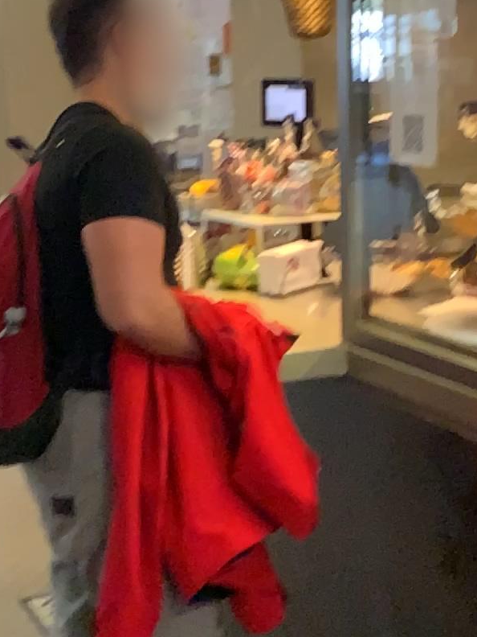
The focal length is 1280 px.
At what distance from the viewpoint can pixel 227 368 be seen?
2.09 m

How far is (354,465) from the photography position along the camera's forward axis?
7.87ft

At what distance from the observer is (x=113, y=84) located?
2258 mm

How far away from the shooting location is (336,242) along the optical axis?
2556mm

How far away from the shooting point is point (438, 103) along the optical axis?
2.27 m

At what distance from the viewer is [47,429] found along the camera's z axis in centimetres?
218

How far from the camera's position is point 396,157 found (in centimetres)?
230

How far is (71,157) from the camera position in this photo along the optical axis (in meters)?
2.06

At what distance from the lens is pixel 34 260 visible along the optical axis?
212 centimetres
